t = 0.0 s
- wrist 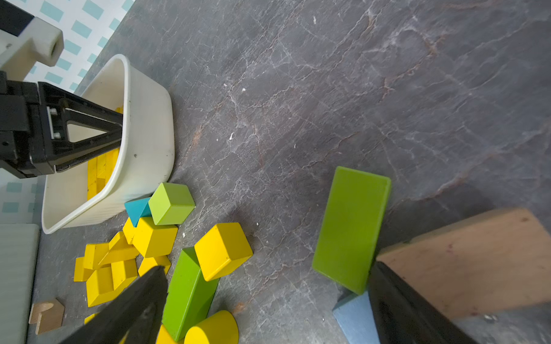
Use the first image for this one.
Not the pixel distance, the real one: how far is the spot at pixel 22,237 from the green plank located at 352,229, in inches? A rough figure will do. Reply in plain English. About 29 inches.
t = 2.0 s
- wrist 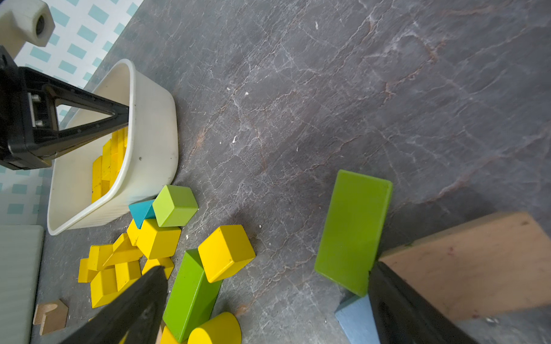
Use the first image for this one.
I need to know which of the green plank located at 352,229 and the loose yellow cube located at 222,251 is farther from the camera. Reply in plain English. The loose yellow cube.
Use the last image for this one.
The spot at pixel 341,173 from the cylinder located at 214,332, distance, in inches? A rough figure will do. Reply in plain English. My estimate is 6 inches.
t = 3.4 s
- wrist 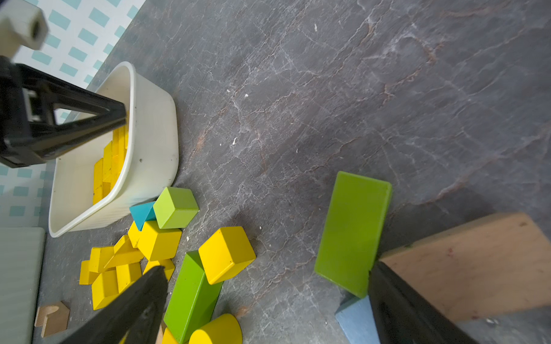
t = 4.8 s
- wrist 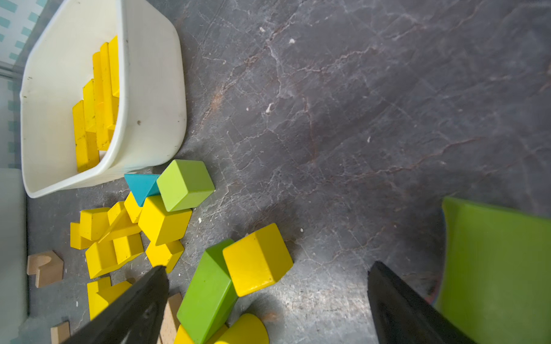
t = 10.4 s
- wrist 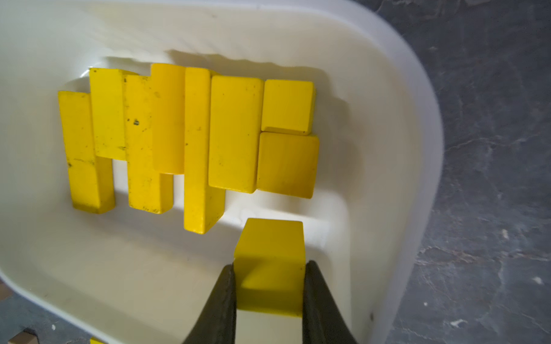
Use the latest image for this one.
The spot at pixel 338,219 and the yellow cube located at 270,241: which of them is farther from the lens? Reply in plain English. That's the spot at pixel 338,219.
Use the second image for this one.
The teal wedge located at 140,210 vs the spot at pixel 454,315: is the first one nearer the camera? No.
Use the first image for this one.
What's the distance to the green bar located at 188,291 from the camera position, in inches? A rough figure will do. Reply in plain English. About 7 inches from the camera.
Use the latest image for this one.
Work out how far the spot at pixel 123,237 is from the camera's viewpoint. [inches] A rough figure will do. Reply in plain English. 7 inches or so.
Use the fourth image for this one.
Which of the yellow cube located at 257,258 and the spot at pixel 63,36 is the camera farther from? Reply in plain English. The spot at pixel 63,36 lies farther out.
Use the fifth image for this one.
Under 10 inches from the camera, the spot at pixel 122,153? Yes.
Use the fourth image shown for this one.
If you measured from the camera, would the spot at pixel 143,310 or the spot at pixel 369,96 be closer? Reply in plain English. The spot at pixel 143,310 is the nearer one.
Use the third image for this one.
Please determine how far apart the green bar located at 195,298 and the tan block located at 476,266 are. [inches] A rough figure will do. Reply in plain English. roughly 7 inches
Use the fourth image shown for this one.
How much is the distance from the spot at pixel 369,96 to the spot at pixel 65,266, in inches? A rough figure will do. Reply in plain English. Straight line: 19 inches.
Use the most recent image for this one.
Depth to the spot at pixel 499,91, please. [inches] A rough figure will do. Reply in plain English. Depth: 4 inches.
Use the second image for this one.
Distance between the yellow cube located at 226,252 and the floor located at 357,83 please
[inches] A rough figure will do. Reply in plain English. I'd say 6 inches.
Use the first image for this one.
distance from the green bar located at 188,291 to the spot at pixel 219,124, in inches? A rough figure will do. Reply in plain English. About 6 inches, straight-line.
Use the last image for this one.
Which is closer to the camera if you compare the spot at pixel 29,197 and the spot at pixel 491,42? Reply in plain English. The spot at pixel 491,42 sits closer.
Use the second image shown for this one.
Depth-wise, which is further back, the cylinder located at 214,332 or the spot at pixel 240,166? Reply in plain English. I think the spot at pixel 240,166.
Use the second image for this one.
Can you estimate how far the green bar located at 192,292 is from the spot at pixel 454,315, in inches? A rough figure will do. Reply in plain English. It comes to 7 inches.
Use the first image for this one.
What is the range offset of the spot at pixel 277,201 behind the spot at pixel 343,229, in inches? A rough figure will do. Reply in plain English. It's 2 inches deeper.
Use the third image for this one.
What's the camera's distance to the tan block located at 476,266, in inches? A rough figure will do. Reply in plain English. It's 4 inches away.
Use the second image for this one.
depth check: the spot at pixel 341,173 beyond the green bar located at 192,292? No.
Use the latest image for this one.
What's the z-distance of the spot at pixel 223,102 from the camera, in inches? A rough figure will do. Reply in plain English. The camera is 4 inches from the spot at pixel 223,102.
